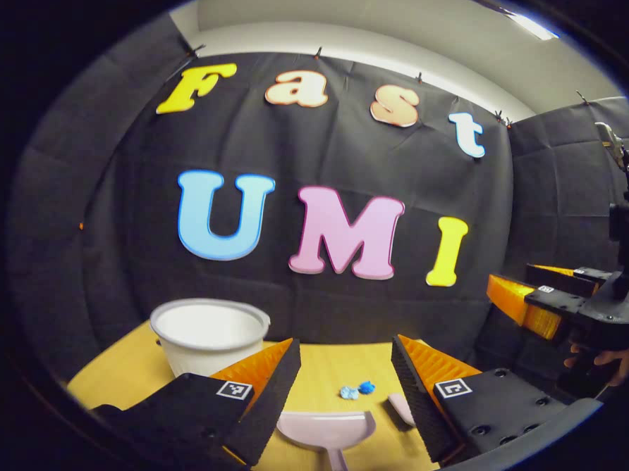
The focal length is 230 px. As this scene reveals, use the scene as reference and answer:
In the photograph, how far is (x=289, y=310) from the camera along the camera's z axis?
2.307 ft

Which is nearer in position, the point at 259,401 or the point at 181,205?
the point at 259,401

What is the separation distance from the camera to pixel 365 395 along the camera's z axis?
427 millimetres

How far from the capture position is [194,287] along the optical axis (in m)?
0.648

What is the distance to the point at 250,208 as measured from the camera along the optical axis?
0.652 metres

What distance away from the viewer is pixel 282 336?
0.710 meters

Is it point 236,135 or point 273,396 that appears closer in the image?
point 273,396

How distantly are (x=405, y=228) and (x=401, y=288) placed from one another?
0.252 meters

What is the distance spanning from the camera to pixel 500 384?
0.146ft

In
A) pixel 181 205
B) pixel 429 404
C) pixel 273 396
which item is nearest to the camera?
pixel 429 404

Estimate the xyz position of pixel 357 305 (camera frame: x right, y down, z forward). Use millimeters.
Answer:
(144, 275, 735)

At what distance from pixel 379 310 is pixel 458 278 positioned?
404 mm

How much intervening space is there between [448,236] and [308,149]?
626 millimetres

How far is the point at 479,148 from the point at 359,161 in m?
0.675

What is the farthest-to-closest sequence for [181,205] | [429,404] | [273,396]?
[181,205], [273,396], [429,404]

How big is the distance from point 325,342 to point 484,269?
83.5cm

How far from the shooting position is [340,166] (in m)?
0.675

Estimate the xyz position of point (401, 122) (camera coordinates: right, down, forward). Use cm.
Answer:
(31.8, -50.0, 72.1)

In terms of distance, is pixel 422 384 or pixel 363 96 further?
pixel 363 96

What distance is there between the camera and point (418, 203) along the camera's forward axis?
73.2 centimetres

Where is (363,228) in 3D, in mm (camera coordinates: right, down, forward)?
(152, -26, 691)

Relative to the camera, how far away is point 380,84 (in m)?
0.687

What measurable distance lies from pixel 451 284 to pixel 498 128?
3.403ft
